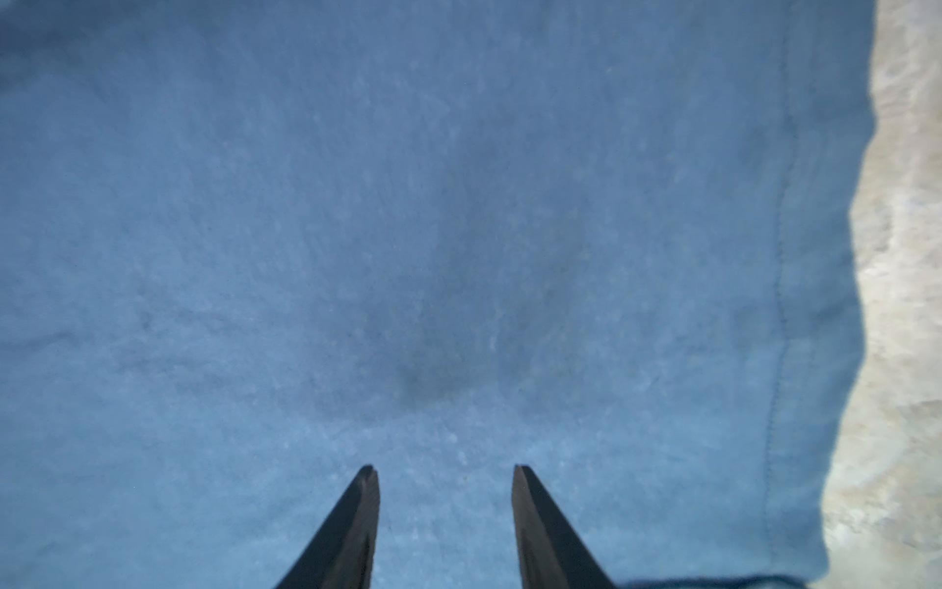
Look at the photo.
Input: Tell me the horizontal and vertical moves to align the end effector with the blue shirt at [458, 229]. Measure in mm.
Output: right 1 millimetre, then up 60 millimetres
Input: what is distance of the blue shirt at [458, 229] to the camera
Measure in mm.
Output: 98 millimetres
